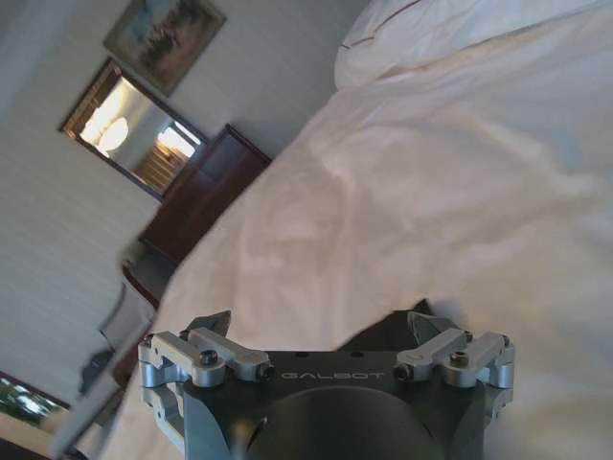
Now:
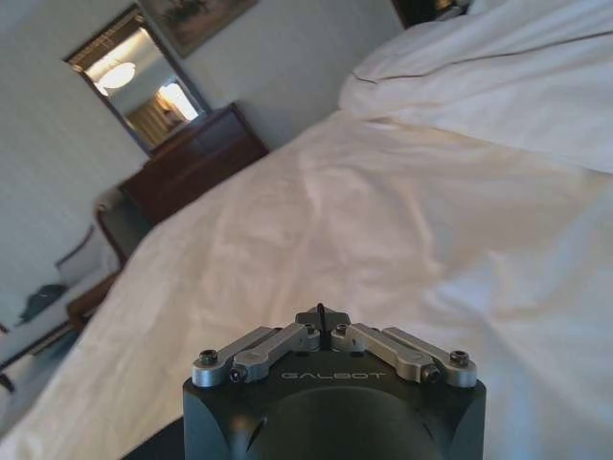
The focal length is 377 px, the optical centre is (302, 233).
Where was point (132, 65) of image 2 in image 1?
[125, 120]
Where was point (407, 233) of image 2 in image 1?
[495, 161]
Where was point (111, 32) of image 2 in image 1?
[94, 90]
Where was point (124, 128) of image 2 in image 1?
[134, 183]
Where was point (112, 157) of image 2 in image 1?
[126, 212]
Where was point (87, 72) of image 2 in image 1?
[84, 137]
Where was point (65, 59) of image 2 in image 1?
[60, 129]
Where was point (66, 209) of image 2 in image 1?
[95, 274]
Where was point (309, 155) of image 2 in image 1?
[320, 138]
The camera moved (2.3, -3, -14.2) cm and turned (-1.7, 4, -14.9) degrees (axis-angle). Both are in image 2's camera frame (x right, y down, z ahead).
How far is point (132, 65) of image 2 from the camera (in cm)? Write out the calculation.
Same point in image 1: (125, 120)
Lens distortion: small
With the camera's turn undone = (125, 120) rotated by (1.7, -4, 14.9) degrees = (128, 56)
Disparity in y = 56 - 65 = -9 px, too small to triangulate
Depth by eye: about 307.9 cm
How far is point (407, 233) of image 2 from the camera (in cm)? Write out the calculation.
Same point in image 1: (495, 161)
Lens distortion: small
With the camera's turn undone = (495, 161) rotated by (1.7, -4, 14.9) degrees = (477, 199)
Disparity in x = 477 - 407 = 70 px
Pixels from centre = 477 - 302 = 175 px
Depth = (focal length * move right - pixels from centre * move ahead) / disparity = (377 * 2.3 - 175 * (-14.2)) / 70 = (867.1 - (-2485)) / 70 = 3352.1 / 70 = 47.9 cm
